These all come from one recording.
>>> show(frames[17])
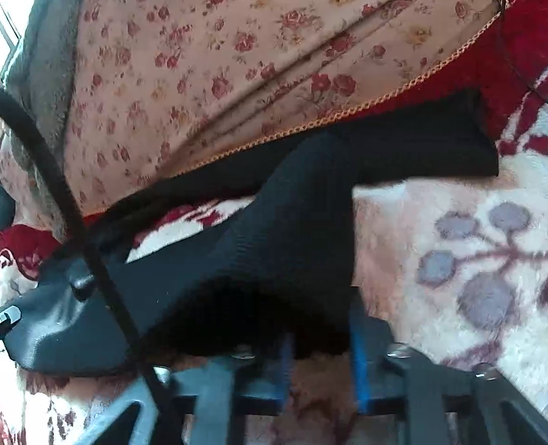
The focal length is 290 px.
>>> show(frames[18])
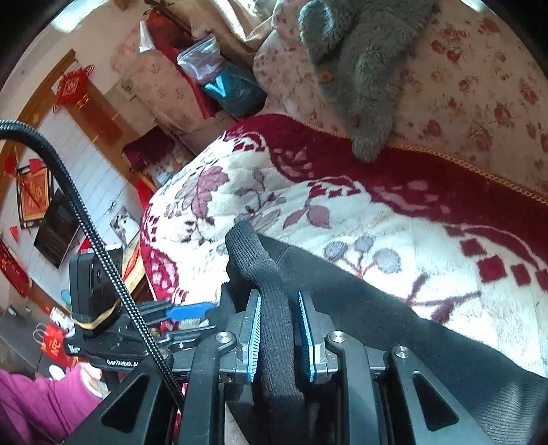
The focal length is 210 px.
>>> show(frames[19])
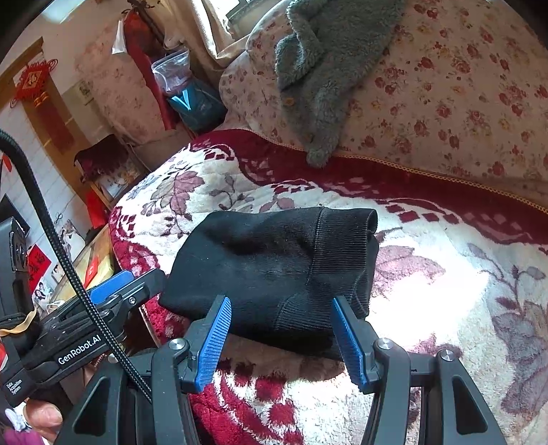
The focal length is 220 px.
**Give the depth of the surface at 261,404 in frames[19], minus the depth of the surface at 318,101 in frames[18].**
-228 millimeters

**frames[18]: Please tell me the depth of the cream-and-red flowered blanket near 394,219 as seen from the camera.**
194 millimeters

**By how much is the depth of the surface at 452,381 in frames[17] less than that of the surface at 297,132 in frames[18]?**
373 millimeters

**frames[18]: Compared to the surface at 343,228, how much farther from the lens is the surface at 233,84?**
466 millimeters

